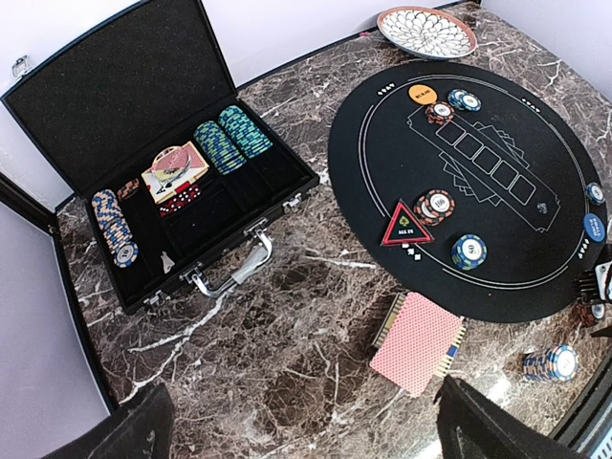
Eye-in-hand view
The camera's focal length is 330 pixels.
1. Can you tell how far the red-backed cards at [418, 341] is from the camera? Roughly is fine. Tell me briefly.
309 millimetres or so.
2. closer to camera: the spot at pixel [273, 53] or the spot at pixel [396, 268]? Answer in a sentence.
The spot at pixel [396, 268] is closer to the camera.
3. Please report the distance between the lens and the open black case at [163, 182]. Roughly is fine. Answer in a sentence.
I'd say 432 millimetres.
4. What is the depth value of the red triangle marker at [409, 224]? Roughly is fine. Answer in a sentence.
The red triangle marker at [409, 224] sits about 396 millimetres away.
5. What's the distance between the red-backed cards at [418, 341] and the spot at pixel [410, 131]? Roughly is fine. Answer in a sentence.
My estimate is 311 millimetres.
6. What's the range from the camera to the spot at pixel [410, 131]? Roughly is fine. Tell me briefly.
465 millimetres.
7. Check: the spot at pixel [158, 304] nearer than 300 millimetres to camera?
no
